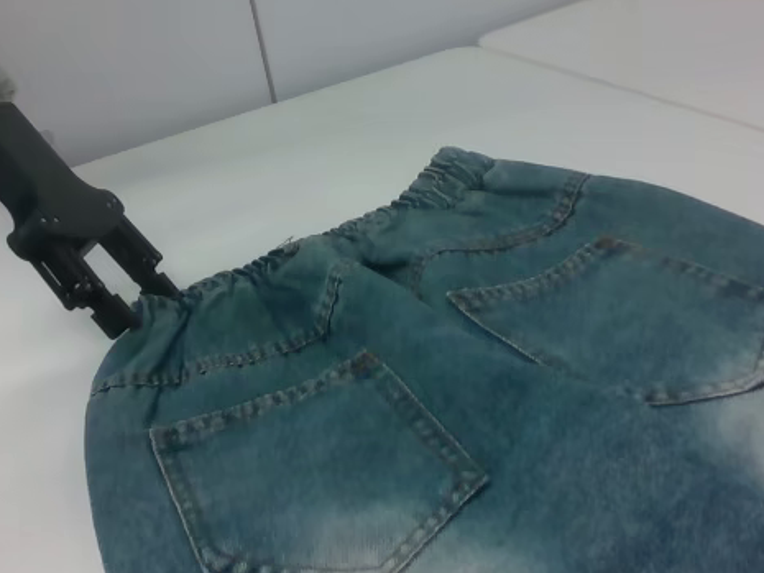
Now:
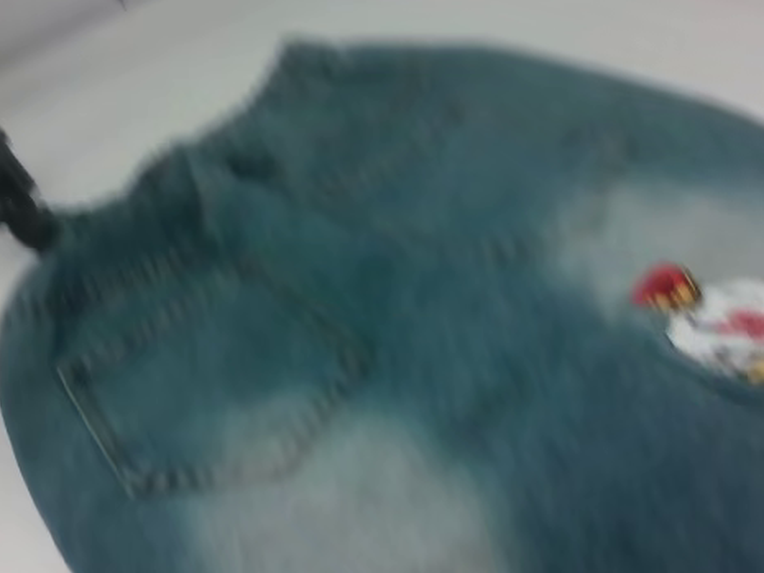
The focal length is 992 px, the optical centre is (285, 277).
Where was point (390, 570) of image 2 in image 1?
out of view
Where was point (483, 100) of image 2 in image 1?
[642, 239]
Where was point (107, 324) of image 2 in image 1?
[209, 397]
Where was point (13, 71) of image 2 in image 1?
[155, 148]
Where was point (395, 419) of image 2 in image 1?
[512, 552]
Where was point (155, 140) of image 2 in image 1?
[285, 228]
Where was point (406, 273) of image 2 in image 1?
[541, 398]
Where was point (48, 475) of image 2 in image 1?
[122, 540]
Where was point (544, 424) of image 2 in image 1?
out of view
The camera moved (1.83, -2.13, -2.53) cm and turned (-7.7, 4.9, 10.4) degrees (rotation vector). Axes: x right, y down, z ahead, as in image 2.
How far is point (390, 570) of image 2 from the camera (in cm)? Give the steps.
Match in image 1: out of view, so can't triangulate
Depth by eye ~ 35.5 cm
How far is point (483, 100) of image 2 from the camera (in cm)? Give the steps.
Match in image 1: (642, 239)
Lens distortion: small
With the camera's turn undone = (642, 239) rotated by (7.7, -4.9, -10.4) degrees = (530, 51)
Disparity in y = 51 - 100 = -49 px
Pixels from centre = 51 - 277 = -226 px
Depth = (focal length * move down - pixels from centre * move ahead) / disparity = (992 * (-2.13) - (-226) * (-2.53)) / (-49) = (-2112.96 - 571.78) / (-49) = -2684.74 / (-49) = 54.8 cm
